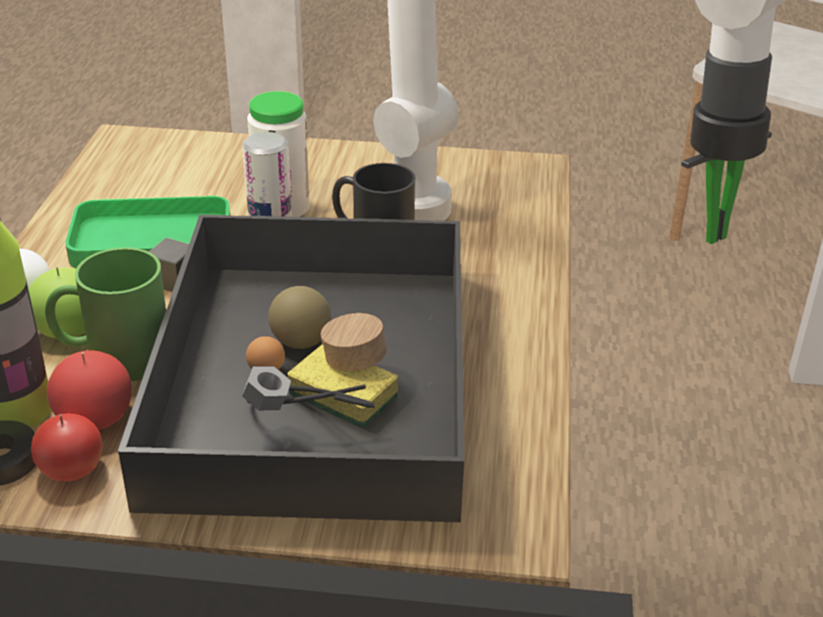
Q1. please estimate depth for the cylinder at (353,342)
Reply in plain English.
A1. The cylinder at (353,342) has a depth from the camera of 1.14 metres.

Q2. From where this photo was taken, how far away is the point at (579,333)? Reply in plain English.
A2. The scene depth at the point at (579,333) is 2.61 metres.

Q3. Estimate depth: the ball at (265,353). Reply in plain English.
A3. The ball at (265,353) lies at roughly 1.18 metres from the camera.

